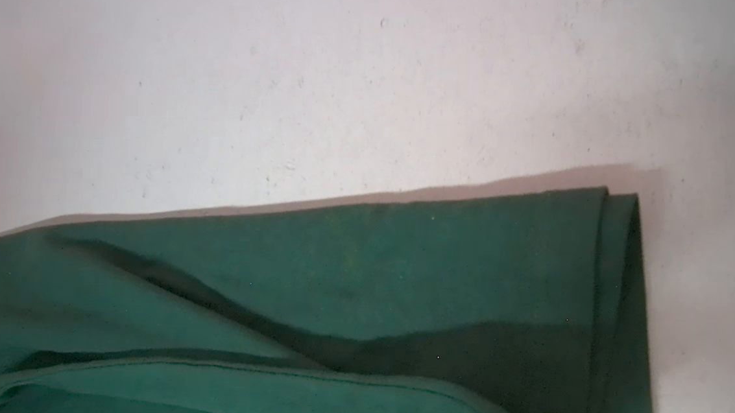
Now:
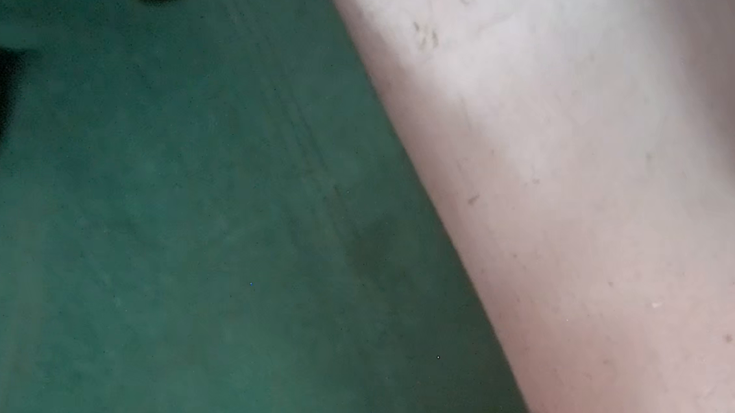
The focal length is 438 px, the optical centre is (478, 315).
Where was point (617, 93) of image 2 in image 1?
out of view
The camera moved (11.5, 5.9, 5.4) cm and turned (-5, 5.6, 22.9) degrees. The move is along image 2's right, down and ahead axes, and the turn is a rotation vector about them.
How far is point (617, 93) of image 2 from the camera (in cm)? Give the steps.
Match in image 1: out of view, so can't triangulate
Estimated depth ≈ 8.8 cm
